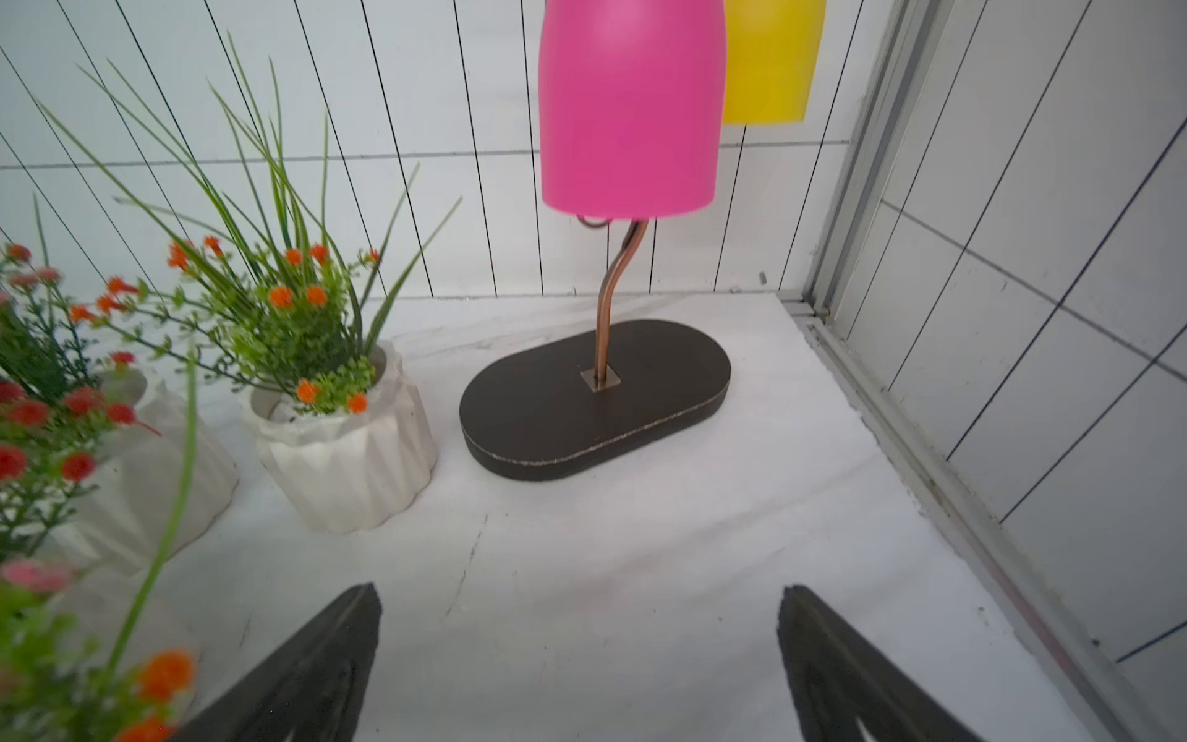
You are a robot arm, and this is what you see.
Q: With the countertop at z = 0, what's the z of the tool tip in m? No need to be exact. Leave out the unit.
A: 0.12
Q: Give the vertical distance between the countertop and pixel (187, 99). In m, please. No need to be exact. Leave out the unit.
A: 0.19
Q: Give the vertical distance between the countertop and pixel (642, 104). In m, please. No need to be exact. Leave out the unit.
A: 0.20
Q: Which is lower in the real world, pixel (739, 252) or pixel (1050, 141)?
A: pixel (739, 252)
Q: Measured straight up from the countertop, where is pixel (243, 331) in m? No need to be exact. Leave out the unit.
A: 0.13
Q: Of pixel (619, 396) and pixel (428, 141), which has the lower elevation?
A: pixel (619, 396)
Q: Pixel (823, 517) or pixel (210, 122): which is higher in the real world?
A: pixel (210, 122)
